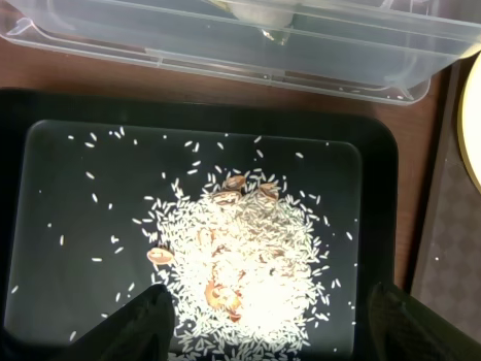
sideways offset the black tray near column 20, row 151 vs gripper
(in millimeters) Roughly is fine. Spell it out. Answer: Left: one hundred seventy-six millimetres.
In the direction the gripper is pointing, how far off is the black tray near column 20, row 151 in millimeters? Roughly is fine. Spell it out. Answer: One hundred fifty millimetres.
